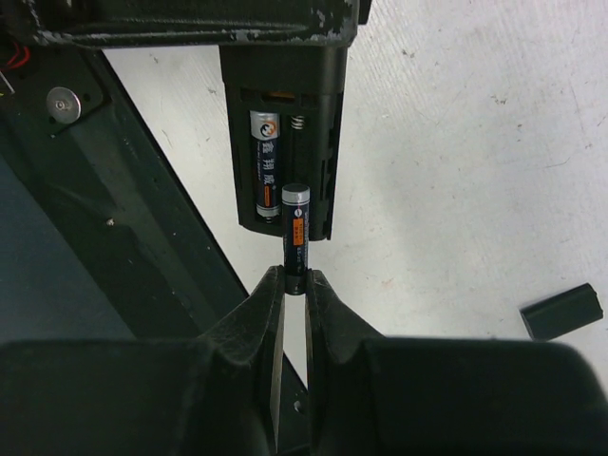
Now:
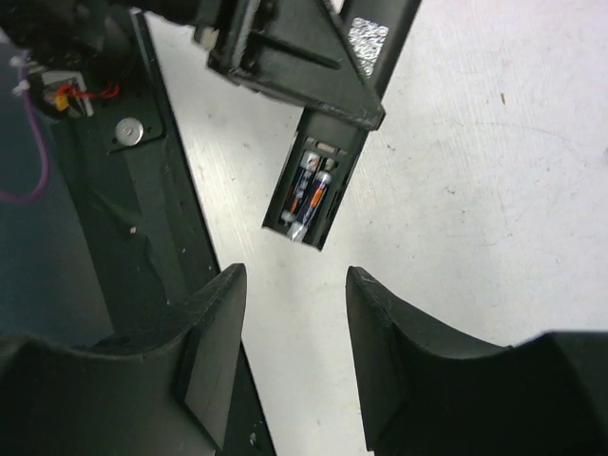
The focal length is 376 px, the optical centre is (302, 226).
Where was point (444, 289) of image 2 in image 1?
[497, 229]
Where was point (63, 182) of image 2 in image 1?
[16, 181]
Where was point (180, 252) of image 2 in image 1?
[171, 235]
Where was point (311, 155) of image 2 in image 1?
moved
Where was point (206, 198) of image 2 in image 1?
[182, 168]
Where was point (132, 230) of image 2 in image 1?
[110, 222]
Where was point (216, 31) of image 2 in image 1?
moved
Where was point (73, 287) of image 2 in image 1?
[72, 290]
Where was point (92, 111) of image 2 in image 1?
[12, 87]
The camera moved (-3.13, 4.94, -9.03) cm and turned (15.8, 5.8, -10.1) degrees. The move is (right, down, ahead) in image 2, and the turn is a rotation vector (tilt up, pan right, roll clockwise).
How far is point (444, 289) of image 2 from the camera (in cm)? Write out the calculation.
Same point in image 1: (497, 229)
Lens distortion: small
Corrected for the turn = (497, 229) rotated by (-15.8, -5.8, 10.1) degrees = (447, 364)
Shift in y = 364 - 289 = 75 px
Pixels from centre = 364 - 226 = 138 px
Depth = (focal length · move down - pixels from centre · move ahead) / shift = (376 · 4.94 - 138 · (-9.03)) / 75 = (1857.44 - (-1246.14)) / 75 = 3103.58 / 75 = 41.4 cm
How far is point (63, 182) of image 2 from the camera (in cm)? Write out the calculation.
Same point in image 1: (16, 181)
Lens distortion: small
Corrected for the turn = (16, 181) rotated by (-15.8, -5.8, 10.1) degrees = (-40, 229)
Shift in x = -40 - 63 = -103 px
Pixels from centre = -40 - 302 = -342 px
Depth = (focal length · move right - pixels from centre · move ahead) / shift = (376 · (-3.13) - (-342) · (-9.03)) / (-103) = (-1176.88 - 3088.26) / (-103) = -4265.14 / (-103) = 41.4 cm
